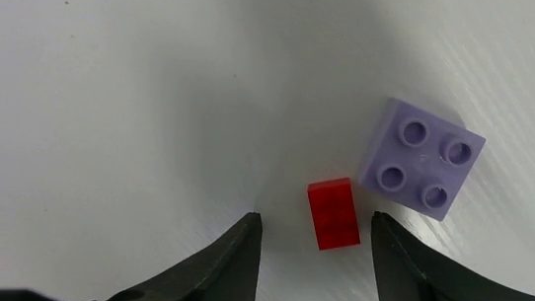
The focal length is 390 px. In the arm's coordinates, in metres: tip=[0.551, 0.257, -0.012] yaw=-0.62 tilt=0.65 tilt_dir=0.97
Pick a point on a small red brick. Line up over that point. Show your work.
Small red brick: at (333, 212)
Spot straight below the gripper: (315, 222)
Gap right in the image ~ 0.007 m
Gap up in the image ~ 0.006 m
Image right, in the arm's axes = (cos(yaw), sin(yaw)) = (cos(-0.62), sin(-0.62)) = (0.814, -0.581)
Image up, in the arm's axes = (-sin(yaw), cos(yaw)) = (0.581, 0.814)
Move = gap right * image right + gap up * image up = 0.007 * (0.814, -0.581) + 0.006 * (0.581, 0.814) = (0.009, 0.001) m
Goal = tip + move = (0.551, 0.257) + (0.009, 0.001) = (0.560, 0.258) m
Length of the move = sqrt(0.009**2 + 0.001**2) = 0.009 m
Lined up before the move (within 0.02 m)? 0.009 < 0.02, so yes
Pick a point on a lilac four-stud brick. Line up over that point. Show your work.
Lilac four-stud brick: at (421, 160)
Spot straight below the gripper: (315, 222)
Gap right in the image ~ 0.035 m
Gap up in the image ~ 0.027 m
Image right, in the arm's axes = (cos(yaw), sin(yaw)) = (cos(-0.62), sin(-0.62)) = (0.814, -0.581)
Image up, in the arm's axes = (-sin(yaw), cos(yaw)) = (0.581, 0.814)
Move = gap right * image right + gap up * image up = 0.035 * (0.814, -0.581) + 0.027 * (0.581, 0.814) = (0.044, 0.002) m
Goal = tip + move = (0.551, 0.257) + (0.044, 0.002) = (0.595, 0.259) m
Length of the move = sqrt(0.044**2 + 0.002**2) = 0.044 m
Lined up before the move (within 0.02 m)? 0.044 >= 0.02, so no
